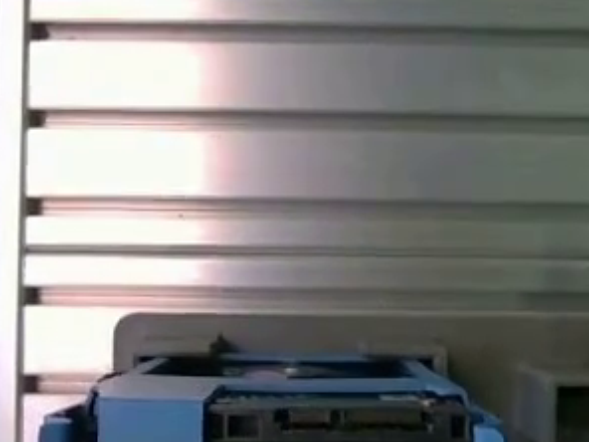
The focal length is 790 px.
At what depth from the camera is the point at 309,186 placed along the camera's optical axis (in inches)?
13.98

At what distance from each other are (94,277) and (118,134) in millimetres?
65

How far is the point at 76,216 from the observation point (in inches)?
14.08

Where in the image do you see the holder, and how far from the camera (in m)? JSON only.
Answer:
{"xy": [536, 405], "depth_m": 0.314}

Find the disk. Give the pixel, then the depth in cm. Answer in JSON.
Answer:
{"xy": [271, 437], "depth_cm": 19.6}

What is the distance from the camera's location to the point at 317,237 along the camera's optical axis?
1.161 feet

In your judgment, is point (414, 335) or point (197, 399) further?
point (414, 335)

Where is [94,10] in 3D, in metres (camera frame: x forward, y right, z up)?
(0.362, -0.090, 0.095)

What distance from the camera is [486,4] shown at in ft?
1.17

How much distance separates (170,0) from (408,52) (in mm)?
110

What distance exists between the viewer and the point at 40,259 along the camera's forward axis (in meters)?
0.36

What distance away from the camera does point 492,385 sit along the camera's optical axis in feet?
1.12

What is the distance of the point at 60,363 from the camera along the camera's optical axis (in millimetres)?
353

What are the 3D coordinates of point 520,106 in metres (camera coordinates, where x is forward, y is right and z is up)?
(0.355, 0.102, 0.051)

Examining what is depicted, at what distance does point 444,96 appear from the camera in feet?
1.17

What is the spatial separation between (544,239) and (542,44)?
88 mm

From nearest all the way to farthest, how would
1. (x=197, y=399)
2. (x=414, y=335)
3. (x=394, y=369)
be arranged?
(x=197, y=399) < (x=394, y=369) < (x=414, y=335)

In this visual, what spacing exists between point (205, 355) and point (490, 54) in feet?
0.60

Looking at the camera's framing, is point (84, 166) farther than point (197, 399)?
Yes
